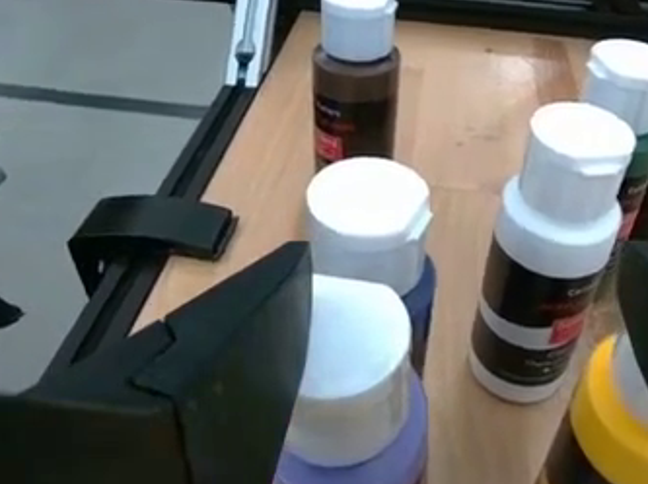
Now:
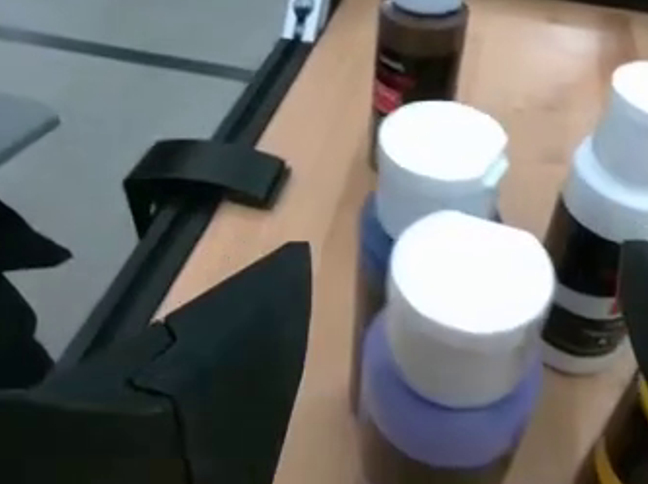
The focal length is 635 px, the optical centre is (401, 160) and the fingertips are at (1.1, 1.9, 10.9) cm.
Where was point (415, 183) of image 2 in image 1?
[343, 241]
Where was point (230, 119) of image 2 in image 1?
[175, 172]
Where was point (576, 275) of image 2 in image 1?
[513, 308]
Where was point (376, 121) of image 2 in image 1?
[313, 171]
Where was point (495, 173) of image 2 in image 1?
[420, 224]
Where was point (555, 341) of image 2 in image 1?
[500, 373]
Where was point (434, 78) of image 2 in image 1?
[372, 121]
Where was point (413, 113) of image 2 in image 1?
[337, 173]
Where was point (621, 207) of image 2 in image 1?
[549, 242]
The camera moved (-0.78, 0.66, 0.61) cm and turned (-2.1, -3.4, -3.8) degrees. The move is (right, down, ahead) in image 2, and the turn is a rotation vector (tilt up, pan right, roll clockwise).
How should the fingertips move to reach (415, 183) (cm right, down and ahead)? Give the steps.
In image 1: (343, 241)
Lens distortion: small
Corrected for the turn = (343, 241) rotated by (2.1, 3.4, 3.8) degrees = (377, 214)
Disparity in x = 377 - 415 = -38 px
Pixels from centre = 377 - 401 = -24 px
Depth = (focal length * move right - pixels from centre * move ahead) / disparity = (635 * (-0.78) - (-24) * 0.61) / (-38) = (-495.3 - (-14.64)) / (-38) = -480.66 / (-38) = 12.6 cm
Right of the camera = (x - centre x) * depth / focal length = (415 - 401) * 12.6 / 635 = 0.3 cm
Down from the camera = (y - centre y) * depth / focal length = (183 - 160) * 12.6 / 635 = 0.5 cm
Offset = (right, down, depth) - fingertips = (0.3, 0.5, 12.6) - (1.1, 1.9, 10.9) = (-0.8, -1.4, 1.7) cm
Between the fingers? no
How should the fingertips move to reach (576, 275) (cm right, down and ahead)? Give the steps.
In image 1: (513, 308)
Lens distortion: small
Corrected for the turn = (513, 308) rotated by (2.1, 3.4, 3.8) degrees = (542, 294)
Disparity in x = 542 - 576 = -34 px
Pixels from centre = 542 - 401 = 141 px
Depth = (focal length * move right - pixels from centre * move ahead) / disparity = (635 * (-0.78) - 141 * 0.61) / (-34) = (-495.3 - 86.01) / (-34) = -581.31 / (-34) = 17.1 cm
Right of the camera = (x - centre x) * depth / focal length = (576 - 401) * 17.1 / 635 = 4.7 cm
Down from the camera = (y - centre y) * depth / focal length = (275 - 160) * 17.1 / 635 = 3.1 cm
Offset = (right, down, depth) - fingertips = (4.7, 3.1, 17.1) - (1.1, 1.9, 10.9) = (3.6, 1.2, 6.2) cm
Between the fingers? no
